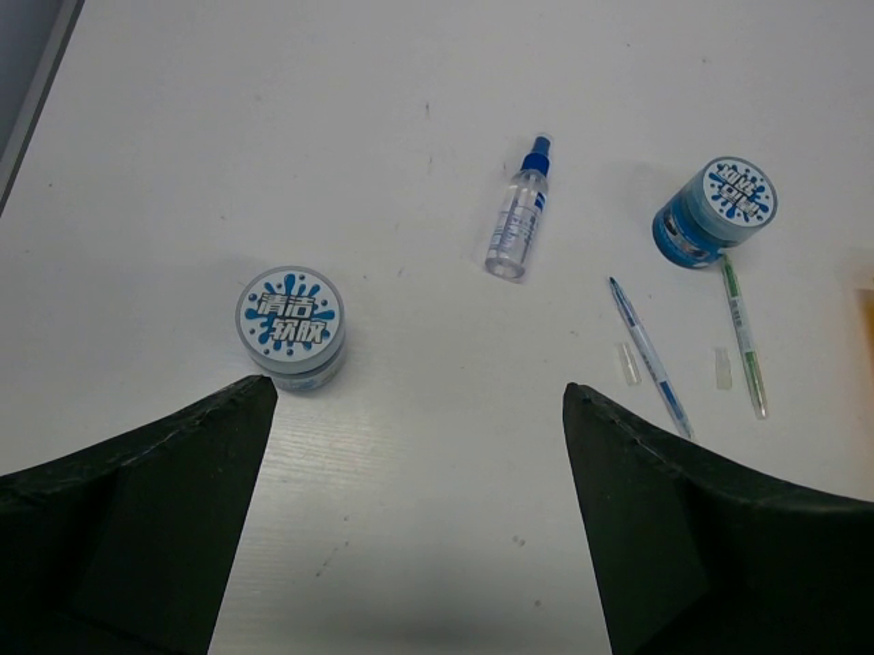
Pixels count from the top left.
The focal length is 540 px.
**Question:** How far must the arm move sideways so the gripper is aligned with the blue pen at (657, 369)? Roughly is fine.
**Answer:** Right by 18 centimeters.

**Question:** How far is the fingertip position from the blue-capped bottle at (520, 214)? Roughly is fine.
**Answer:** 29 centimeters.

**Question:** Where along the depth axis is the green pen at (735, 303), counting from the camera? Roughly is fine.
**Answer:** 45 centimeters.

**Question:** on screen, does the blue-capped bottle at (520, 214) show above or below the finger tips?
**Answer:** Above.

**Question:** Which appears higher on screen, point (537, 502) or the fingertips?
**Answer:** The fingertips.

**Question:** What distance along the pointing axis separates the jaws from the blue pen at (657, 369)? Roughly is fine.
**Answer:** 16 centimeters.

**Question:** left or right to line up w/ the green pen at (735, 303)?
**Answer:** Right.

